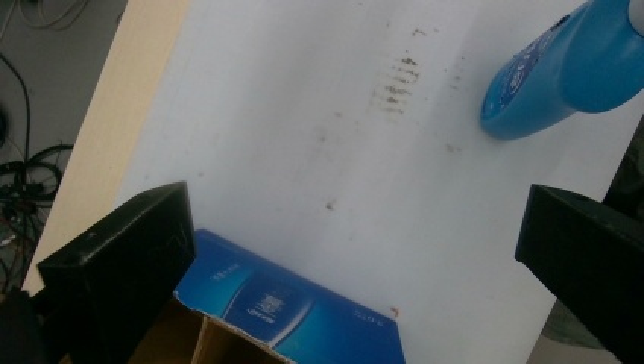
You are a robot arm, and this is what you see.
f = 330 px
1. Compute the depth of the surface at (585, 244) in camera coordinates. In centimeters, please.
6.9cm
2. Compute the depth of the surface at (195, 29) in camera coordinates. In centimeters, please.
38.6cm
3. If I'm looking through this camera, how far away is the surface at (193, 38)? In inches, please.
15.2in
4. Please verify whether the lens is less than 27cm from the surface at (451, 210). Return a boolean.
false
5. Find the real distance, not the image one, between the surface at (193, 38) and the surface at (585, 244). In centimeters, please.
42.0cm
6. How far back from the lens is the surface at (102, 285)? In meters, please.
0.056m
